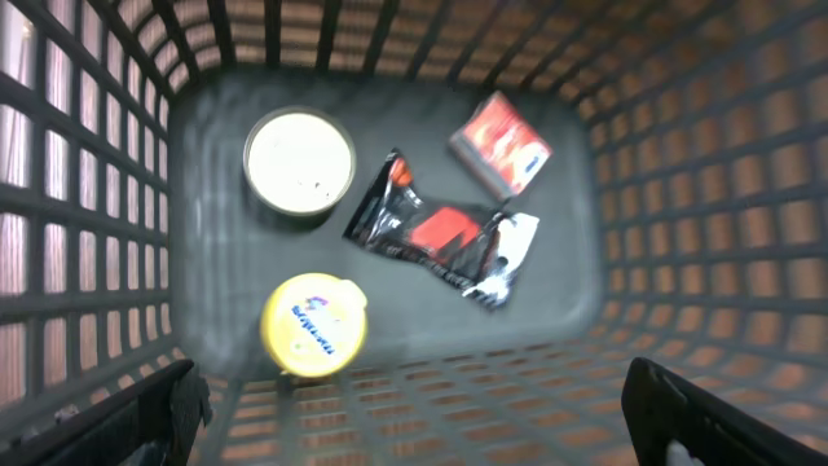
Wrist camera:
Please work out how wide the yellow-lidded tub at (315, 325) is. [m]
about 0.055 meters
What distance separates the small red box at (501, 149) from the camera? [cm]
about 35.0 centimeters
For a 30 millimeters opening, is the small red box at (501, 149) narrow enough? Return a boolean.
false
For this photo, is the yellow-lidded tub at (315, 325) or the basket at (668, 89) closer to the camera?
the yellow-lidded tub
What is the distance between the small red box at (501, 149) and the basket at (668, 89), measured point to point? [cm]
about 12.8 centimeters
